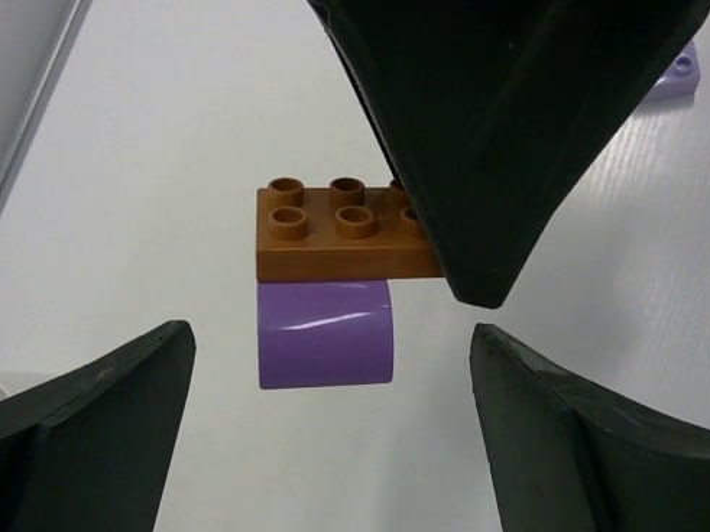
the surface at (499, 367) ↔ the surface at (635, 165) distance: 24 centimetres.
the surface at (127, 456) observed depth: 11 centimetres.
true distance the surface at (514, 237) to the surface at (172, 304): 33 centimetres.
camera distance difference the surface at (172, 304) vs the surface at (499, 367): 29 centimetres.
the surface at (514, 237) vs the surface at (642, 425) depth delta: 5 centimetres.
lens-to-surface at (430, 204) distance: 12 centimetres.
the surface at (635, 165) distance from viewpoint: 31 centimetres.
